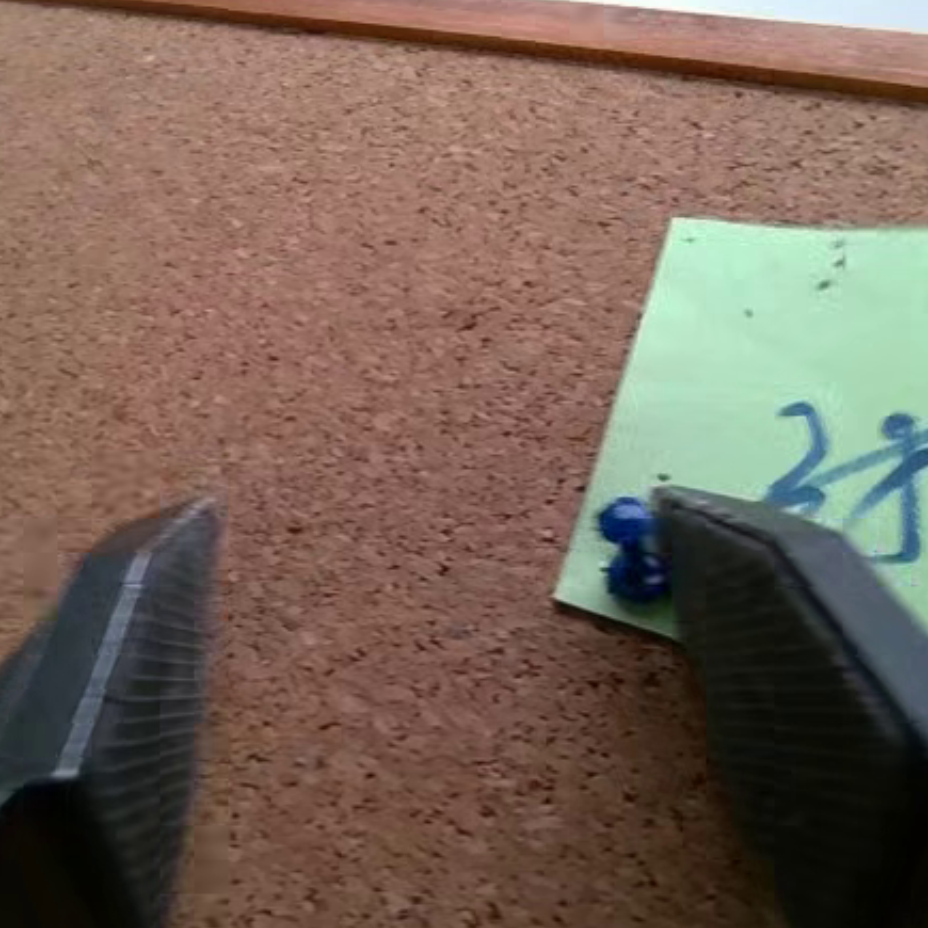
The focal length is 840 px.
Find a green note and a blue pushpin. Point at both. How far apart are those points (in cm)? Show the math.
Green note: pixel (837, 421), depth: about 11.1 cm
Blue pushpin: pixel (628, 547), depth: about 10.1 cm
Offset across the image: about 3.5 cm
Depth offset = 11.1 - 10.1 = 1.0 cm
Straight-line distance = sqrt(offset across the image^2 + depth offset^2) = sqrt(3.5^2 + 1.0^2) = 3.6 cm
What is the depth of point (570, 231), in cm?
14.1
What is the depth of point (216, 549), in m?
0.112
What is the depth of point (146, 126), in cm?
17.8
